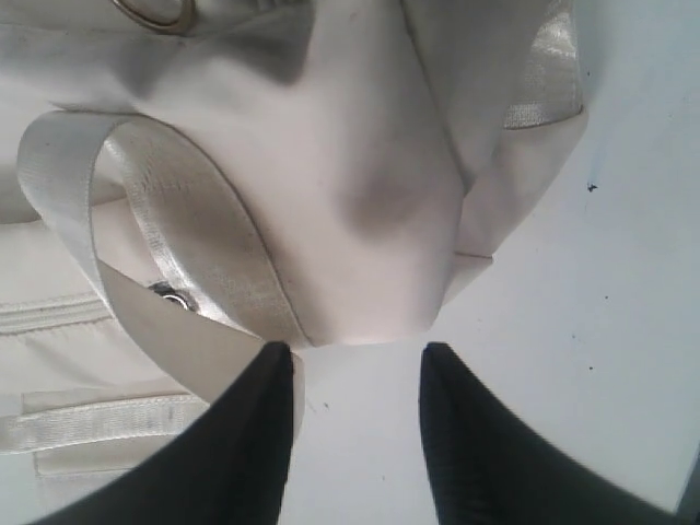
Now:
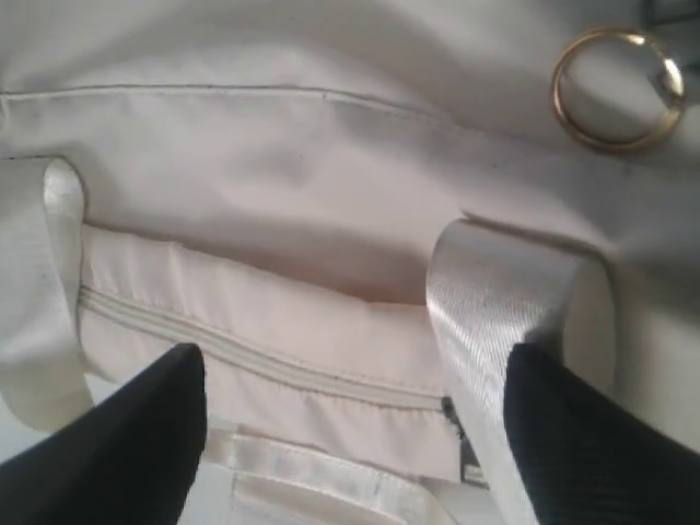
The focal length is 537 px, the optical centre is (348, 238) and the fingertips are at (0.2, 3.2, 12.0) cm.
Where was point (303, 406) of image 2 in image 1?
[28, 349]
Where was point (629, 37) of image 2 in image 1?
out of view
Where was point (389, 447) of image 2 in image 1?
[131, 361]
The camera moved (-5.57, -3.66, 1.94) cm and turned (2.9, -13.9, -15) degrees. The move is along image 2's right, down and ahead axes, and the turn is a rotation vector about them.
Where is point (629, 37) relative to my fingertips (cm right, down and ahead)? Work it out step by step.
Match in image 1: out of view, so can't triangulate
Estimated depth ≈ 12.9 cm
Right of the camera = (x - centre x) × depth / focal length = (629 - 348) × 12.9 / 537 = 6.8 cm
Down from the camera = (y - centre y) × depth / focal length = (37 - 238) × 12.9 / 537 = -4.8 cm
From the fingertips = (right, down, depth) - fingertips = (6.8, -4.8, 12.9) - (0.2, 3.2, 12.0) = (6.6, -8.0, 0.9) cm
Is that point where the fingertips would close? no
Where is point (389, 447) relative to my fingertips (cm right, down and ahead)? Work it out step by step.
Match in image 1: (131, 361)
Lens distortion: small
Corrected for the turn = (131, 361) rotated by (-2.9, 13.9, 15) degrees = (243, 339)
Parallax in x = 243 - 389 = -146 px
Pixels from centre = 243 - 348 = -105 px
Depth = (focal length × move right - pixels from centre × move ahead) / parallax = (537 × (-5.57) - (-105) × 1.94) / (-146) = (-2991.09 - (-203.7)) / (-146) = -2787.39 / (-146) = 19.1 cm
Right of the camera = (x - centre x) × depth / focal length = (389 - 348) × 19.1 / 537 = 1.5 cm
Down from the camera = (y - centre y) × depth / focal length = (447 - 238) × 19.1 / 537 = 7.4 cm
From the fingertips = (right, down, depth) - fingertips = (1.5, 7.4, 19.1) - (0.2, 3.2, 12.0) = (1.3, 4.2, 7.1) cm
Is that point where the fingertips would close? no
